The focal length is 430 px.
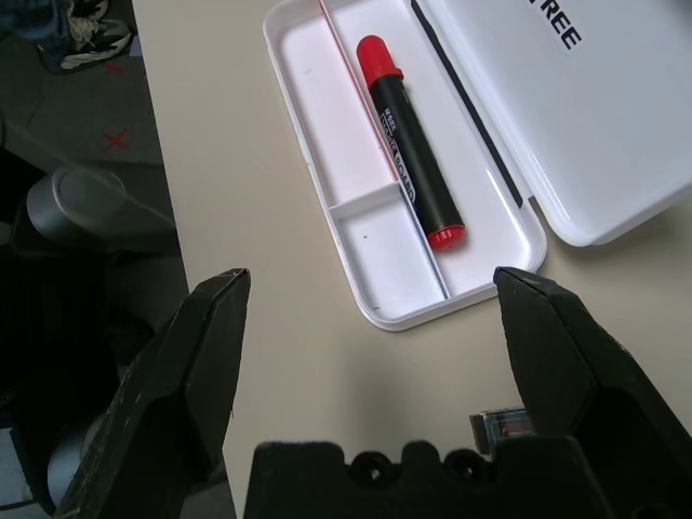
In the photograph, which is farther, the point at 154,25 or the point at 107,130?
the point at 107,130

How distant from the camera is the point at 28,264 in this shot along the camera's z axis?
13.75 inches

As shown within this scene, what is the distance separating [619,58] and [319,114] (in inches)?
5.72

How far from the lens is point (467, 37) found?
0.735ft

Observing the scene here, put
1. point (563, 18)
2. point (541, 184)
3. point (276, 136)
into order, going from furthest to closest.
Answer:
point (276, 136)
point (541, 184)
point (563, 18)

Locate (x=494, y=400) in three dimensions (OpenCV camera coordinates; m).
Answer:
(0.067, 0.061, 0.183)

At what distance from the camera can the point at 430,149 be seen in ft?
0.683

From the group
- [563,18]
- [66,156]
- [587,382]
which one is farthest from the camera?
[66,156]

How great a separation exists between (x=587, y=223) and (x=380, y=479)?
14.8 cm

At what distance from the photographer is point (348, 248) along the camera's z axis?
213 millimetres

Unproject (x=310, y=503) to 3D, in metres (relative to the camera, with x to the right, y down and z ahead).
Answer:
(-0.004, 0.032, 0.055)

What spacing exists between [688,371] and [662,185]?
0.087 metres

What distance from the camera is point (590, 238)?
0.544 feet

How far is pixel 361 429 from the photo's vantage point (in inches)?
7.49

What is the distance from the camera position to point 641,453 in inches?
2.78

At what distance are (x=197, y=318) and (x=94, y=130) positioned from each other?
4.413 feet

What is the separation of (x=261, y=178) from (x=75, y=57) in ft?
4.491

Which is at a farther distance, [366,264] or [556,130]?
[366,264]

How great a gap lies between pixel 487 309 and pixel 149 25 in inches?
11.30

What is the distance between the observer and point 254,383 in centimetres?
20.6

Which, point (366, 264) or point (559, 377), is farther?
point (366, 264)

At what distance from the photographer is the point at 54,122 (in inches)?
48.84

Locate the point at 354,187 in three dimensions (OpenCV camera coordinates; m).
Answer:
(0.008, -0.037, 0.223)
